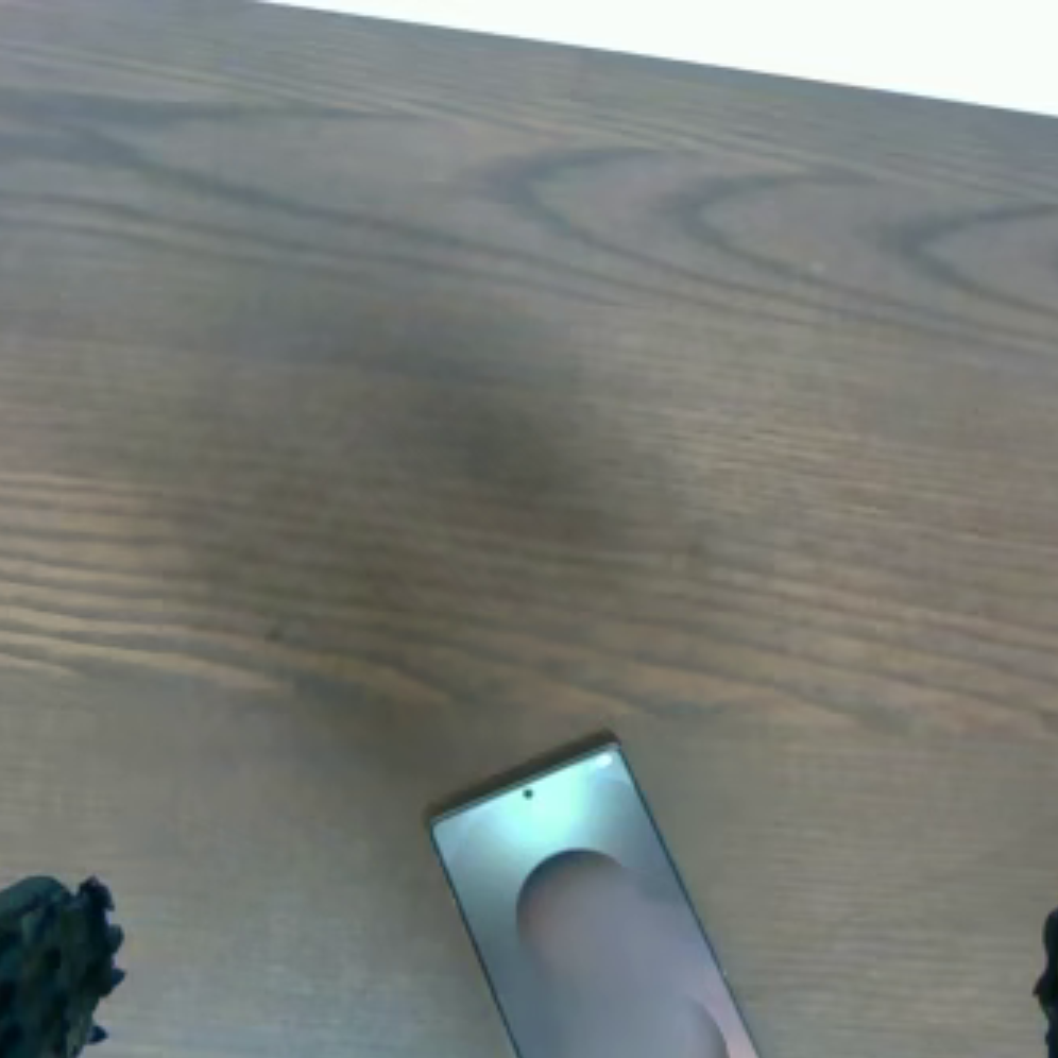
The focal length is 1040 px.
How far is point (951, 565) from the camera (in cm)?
44.8
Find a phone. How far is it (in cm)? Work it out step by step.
Location: (629, 1037)
Edges: (503, 1025), (701, 937)
Size in pixels = √((701 - 503)² + (1025 - 937)²) = 217 px
True size ≈ 7.4 cm
Depth = focal length × true size / size in pixels = 1040 × 7.4 / 217 = 35.5 cm
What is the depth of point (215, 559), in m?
0.40
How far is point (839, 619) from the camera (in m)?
0.43
